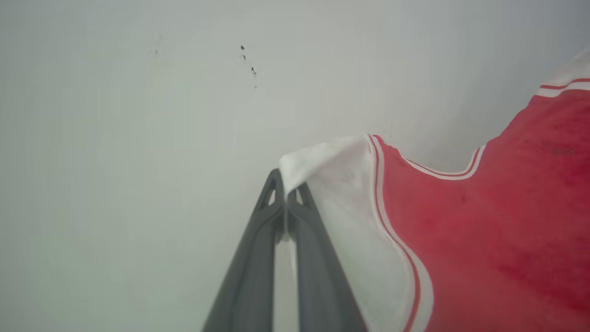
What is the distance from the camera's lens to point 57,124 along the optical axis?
0.248m

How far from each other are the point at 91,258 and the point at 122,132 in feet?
0.555

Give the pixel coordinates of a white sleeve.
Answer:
(341,207)

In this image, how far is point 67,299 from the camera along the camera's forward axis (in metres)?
0.281

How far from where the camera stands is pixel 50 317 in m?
0.281

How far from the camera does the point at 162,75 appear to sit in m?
0.298

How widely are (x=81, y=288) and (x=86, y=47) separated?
31.7cm

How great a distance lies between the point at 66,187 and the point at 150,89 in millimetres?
153

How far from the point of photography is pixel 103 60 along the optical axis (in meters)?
0.276

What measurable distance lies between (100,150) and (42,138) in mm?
61

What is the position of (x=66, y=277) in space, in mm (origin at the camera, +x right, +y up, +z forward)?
(-294, -153, 274)

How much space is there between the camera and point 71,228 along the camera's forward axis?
0.262m

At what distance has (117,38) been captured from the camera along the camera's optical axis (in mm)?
275

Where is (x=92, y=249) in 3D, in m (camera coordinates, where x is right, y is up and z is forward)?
(-0.253, -0.114, 0.273)

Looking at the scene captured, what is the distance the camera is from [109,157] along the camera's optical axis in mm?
254
